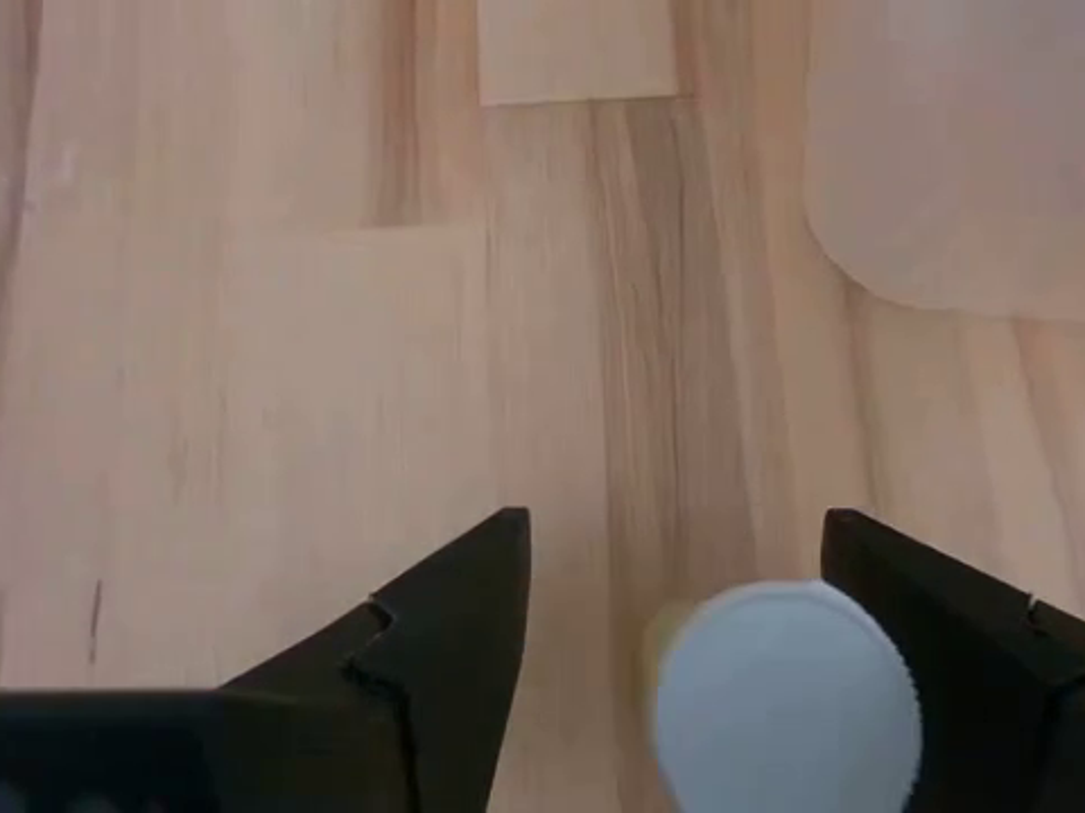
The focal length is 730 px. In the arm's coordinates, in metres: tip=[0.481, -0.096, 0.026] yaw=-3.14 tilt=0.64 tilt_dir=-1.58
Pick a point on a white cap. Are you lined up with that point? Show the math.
White cap: pixel (778, 687)
Spot straight below the gripper: (678, 542)
Offset right in the image ≈ 0.004 m
Offset up in the image ≈ -0.018 m
Image right, in the arm's axes = (cos(yaw), sin(yaw)) = (cos(-3.14), sin(-3.14)) = (-1.000, -0.002)
Image up, in the arm's axes = (-sin(yaw), cos(yaw)) = (0.002, -1.000)
Move = offset right × image right + offset up × image up = 0.004 × (-1.000, -0.002) + (-0.018) × (0.002, -1.000) = (-0.004, 0.018) m
New position = tip + move = (0.481, -0.096) + (-0.004, 0.018) = (0.477, -0.078) m
Length of the move = √((-0.004)² + 0.018²) = 0.018 m
Lined up (within 0.02 m)? 0.018 < 0.02, so yes
